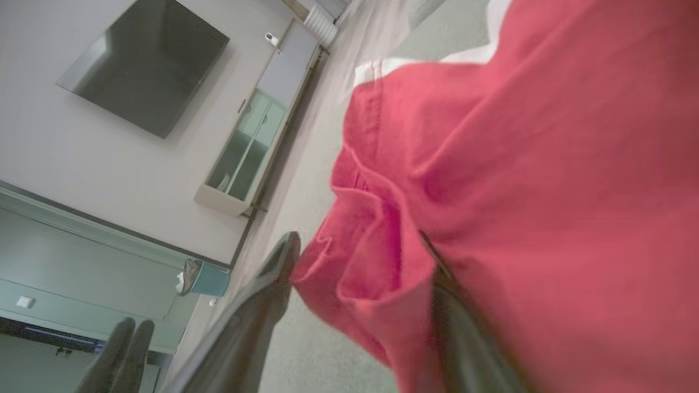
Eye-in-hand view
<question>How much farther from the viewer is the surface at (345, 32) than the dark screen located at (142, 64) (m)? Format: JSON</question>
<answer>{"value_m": 0.76}</answer>
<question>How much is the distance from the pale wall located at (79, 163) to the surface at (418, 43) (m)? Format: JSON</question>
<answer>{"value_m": 2.44}</answer>
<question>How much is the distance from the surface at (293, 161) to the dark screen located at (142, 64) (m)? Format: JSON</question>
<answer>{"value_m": 1.40}</answer>
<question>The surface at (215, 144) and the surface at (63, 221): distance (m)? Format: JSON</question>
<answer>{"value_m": 1.21}</answer>
